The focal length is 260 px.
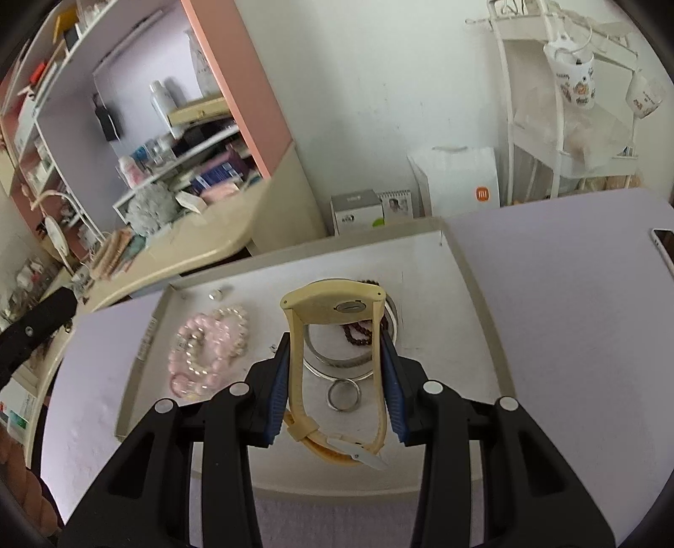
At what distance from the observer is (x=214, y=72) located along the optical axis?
0.30 meters

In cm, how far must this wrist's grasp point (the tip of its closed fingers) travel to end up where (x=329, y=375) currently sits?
4.5

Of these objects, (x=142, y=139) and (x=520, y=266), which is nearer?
(x=520, y=266)

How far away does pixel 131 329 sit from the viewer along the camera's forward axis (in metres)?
0.27

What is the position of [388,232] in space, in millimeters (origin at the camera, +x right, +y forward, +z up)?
(43, 212, 35)

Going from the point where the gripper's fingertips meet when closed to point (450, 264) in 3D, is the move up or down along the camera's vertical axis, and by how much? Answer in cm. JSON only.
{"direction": "up", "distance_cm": 4.4}

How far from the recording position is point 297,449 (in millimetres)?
132

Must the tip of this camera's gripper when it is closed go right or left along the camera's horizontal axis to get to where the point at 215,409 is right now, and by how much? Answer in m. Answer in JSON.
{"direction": "left", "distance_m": 0.038}

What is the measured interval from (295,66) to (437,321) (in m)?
0.65

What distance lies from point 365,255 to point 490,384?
0.14 metres

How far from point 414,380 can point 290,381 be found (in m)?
0.05

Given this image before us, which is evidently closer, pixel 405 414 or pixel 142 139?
pixel 405 414

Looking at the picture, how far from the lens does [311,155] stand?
671 mm

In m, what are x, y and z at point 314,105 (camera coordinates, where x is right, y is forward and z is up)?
(-0.057, 0.564, 0.433)

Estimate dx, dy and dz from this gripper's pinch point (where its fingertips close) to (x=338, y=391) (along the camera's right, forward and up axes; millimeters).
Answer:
(0, 23, -38)

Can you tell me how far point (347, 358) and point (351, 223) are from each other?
0.35m

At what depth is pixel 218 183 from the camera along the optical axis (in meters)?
0.47

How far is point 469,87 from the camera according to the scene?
48.2cm

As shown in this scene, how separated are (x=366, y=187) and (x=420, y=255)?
59.1cm

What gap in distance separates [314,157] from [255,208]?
0.37m

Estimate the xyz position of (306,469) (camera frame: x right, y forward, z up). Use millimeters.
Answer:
(-18, 121, -116)

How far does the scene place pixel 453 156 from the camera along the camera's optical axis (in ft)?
1.95

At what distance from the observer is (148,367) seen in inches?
7.81

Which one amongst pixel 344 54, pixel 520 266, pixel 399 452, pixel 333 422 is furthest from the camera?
pixel 344 54

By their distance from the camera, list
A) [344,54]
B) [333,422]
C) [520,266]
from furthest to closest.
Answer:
1. [344,54]
2. [520,266]
3. [333,422]

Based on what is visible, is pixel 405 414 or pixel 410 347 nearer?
pixel 405 414

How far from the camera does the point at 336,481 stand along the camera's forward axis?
11.2cm
